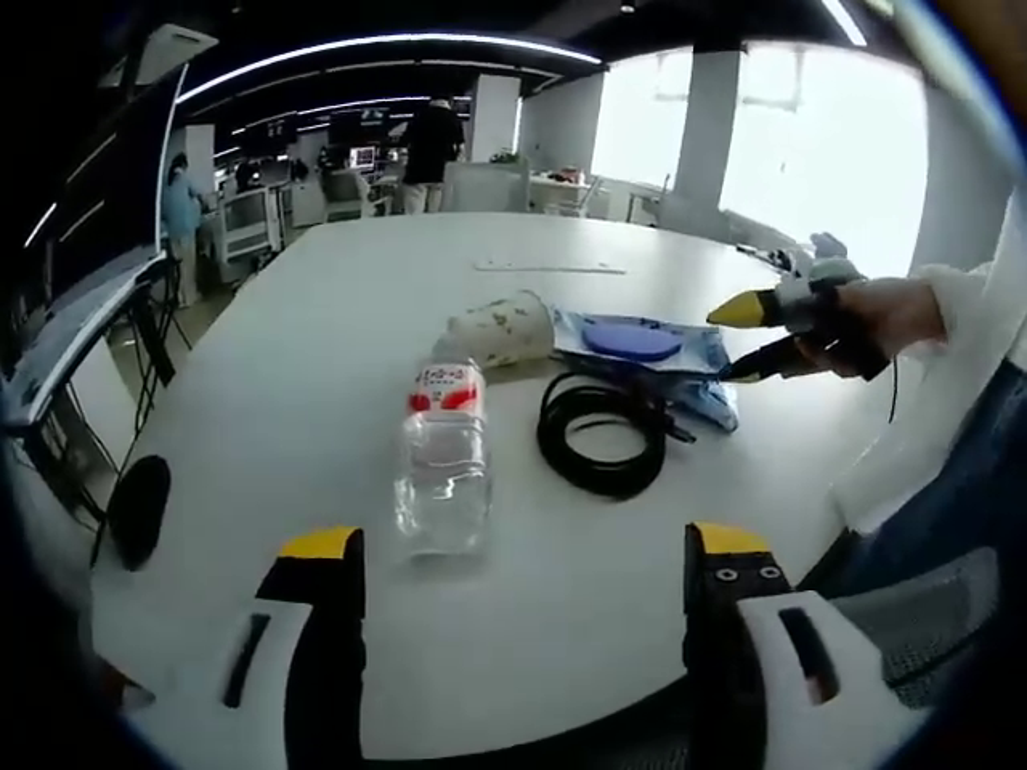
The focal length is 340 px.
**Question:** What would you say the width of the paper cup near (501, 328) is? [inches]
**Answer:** roughly 2.3in

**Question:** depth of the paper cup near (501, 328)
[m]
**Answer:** roughly 0.287m

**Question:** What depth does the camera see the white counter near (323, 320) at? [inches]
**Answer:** roughly 14.7in

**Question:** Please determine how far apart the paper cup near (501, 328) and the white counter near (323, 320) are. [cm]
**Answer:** roughly 25.5cm

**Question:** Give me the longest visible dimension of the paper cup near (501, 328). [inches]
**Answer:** roughly 3.7in

